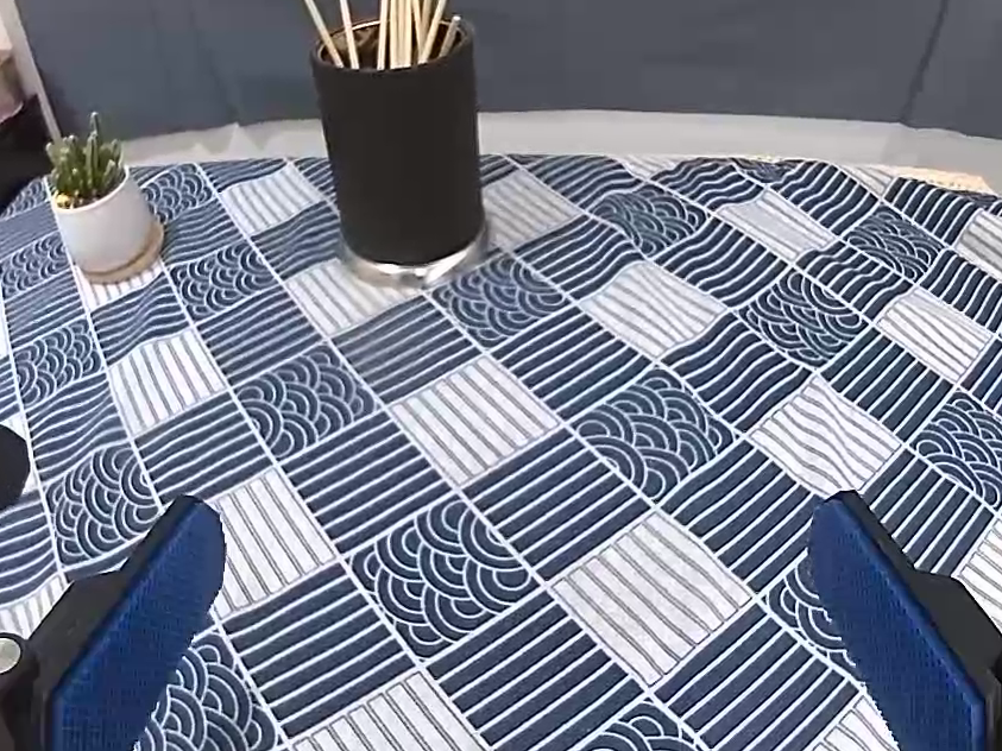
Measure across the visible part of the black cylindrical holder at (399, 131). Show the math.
Physical size: about 10.0 cm
Edges: (329, 154), (478, 145)
Size in pixels = sqrt((478 - 329)^2 + (154 - 145)^2) = 149 px
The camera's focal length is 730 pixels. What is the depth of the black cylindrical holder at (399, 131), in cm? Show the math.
Depth = focal length * physical size / size in pixels = 730 * 10.0 / 149 = 49.0 cm
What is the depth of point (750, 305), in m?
0.488
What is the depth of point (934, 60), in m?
0.600
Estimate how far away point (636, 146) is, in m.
0.678
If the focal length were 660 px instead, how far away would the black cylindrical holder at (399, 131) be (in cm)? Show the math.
Depth = focal length * physical size / size in pixels = 660 * 10.0 / 149 = 44.3 cm
